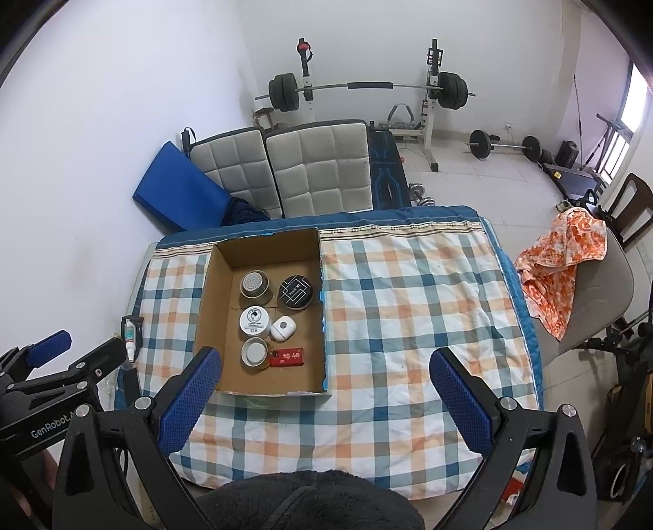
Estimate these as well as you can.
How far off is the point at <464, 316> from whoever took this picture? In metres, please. 0.504 metres
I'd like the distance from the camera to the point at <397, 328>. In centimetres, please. 52.2 centimetres
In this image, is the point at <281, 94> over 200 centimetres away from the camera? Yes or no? No
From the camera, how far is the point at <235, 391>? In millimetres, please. 485 millimetres
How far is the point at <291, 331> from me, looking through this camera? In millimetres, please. 534 millimetres
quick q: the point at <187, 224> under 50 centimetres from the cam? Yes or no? No
